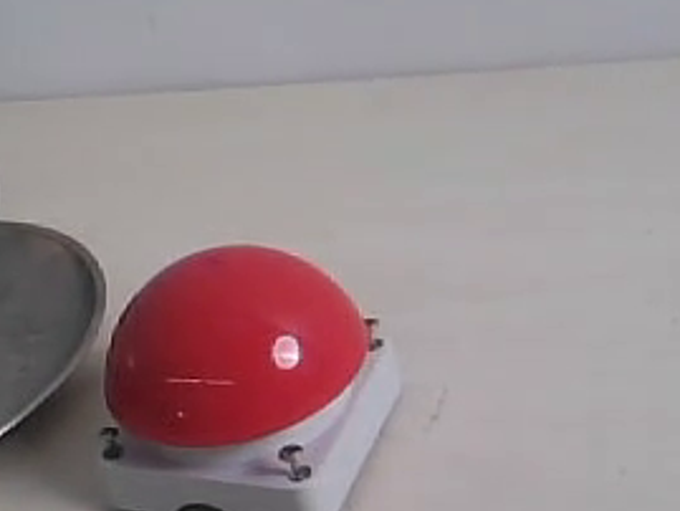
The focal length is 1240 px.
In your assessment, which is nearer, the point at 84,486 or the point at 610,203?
the point at 84,486

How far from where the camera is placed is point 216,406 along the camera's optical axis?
39.3cm

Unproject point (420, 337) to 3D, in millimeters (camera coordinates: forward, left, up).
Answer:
(489, -31, -32)

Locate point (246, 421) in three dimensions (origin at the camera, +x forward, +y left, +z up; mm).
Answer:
(392, 30, -52)

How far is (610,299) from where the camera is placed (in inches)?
19.19

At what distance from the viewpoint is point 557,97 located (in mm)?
638

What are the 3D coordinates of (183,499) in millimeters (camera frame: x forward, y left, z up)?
(412, 52, -82)

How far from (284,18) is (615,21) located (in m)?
0.177

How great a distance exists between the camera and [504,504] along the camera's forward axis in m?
0.405

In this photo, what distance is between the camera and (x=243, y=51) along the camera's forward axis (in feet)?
2.359

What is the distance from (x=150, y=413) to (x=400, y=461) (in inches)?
3.52

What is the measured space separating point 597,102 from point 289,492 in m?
0.312

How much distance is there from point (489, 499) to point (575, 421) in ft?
0.152

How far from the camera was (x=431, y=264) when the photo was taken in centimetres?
53.1

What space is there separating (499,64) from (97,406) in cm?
30.8

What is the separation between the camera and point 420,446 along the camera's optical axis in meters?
0.435

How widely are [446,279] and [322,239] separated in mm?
71

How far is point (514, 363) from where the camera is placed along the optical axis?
0.465m

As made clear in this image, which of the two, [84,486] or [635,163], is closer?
[84,486]

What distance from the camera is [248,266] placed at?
0.415 meters
